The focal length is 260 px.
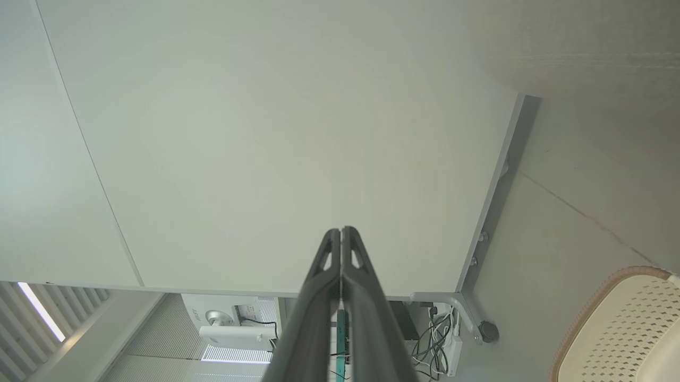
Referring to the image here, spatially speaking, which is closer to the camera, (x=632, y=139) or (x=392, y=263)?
(x=632, y=139)

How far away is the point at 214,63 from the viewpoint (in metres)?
0.61

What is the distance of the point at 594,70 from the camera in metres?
0.18

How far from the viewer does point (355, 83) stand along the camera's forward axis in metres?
0.64

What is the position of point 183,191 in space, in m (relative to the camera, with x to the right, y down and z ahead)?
(-0.446, 0.003, 0.747)

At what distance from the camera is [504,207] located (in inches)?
31.50

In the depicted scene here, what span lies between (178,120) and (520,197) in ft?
3.10

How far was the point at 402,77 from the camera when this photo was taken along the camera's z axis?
2.064 ft

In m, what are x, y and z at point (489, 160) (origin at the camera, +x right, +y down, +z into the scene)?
(0.413, -0.082, 0.713)

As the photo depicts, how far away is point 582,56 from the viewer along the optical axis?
186 millimetres

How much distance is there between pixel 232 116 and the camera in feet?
2.17

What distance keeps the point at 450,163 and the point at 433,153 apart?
0.06 meters

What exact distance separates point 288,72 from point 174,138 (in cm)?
34.8

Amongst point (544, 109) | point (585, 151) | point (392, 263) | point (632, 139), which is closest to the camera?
point (632, 139)

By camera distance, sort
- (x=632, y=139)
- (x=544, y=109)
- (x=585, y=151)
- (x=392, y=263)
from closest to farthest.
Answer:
(x=632, y=139)
(x=585, y=151)
(x=544, y=109)
(x=392, y=263)

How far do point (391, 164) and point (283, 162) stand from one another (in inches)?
11.59

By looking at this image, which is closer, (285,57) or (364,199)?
(285,57)

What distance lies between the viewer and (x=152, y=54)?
0.60m

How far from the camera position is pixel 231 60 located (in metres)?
0.61

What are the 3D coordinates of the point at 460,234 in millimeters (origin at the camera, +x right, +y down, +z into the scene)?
(380, 138, 812)

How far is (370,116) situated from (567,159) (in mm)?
457

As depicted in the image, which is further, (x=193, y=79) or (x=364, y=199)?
(x=364, y=199)

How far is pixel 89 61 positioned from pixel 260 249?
2.120 ft
